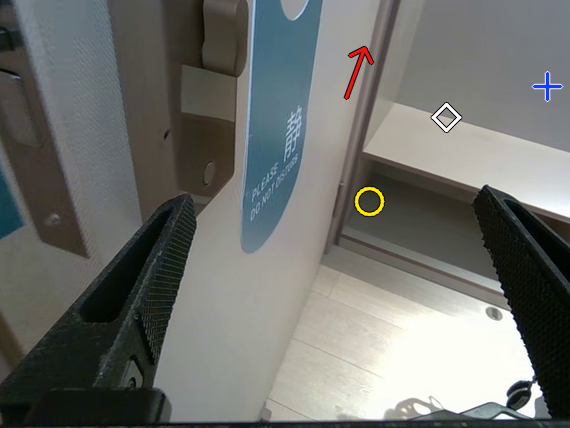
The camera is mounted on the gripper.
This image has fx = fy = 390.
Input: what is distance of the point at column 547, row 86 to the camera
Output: Roughly 4.1 feet.
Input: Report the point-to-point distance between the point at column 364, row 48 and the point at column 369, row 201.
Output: Roughly 2.6 feet.
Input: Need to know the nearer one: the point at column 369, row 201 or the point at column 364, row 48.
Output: The point at column 364, row 48.
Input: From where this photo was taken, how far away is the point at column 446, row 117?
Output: Roughly 4.7 feet.
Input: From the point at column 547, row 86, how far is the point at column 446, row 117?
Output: Roughly 1.1 feet.
